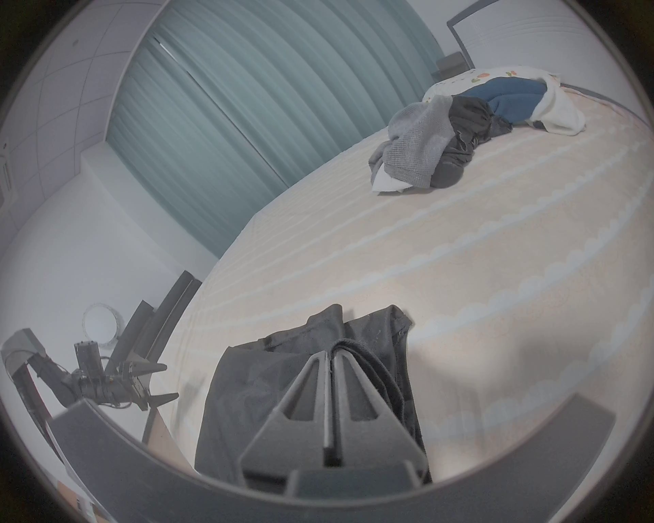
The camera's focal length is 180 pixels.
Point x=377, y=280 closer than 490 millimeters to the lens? yep
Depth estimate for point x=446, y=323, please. 122 millimeters
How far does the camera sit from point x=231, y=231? 2011 millimeters
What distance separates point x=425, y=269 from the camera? 166 millimeters
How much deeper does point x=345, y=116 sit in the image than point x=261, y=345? 884 millimeters
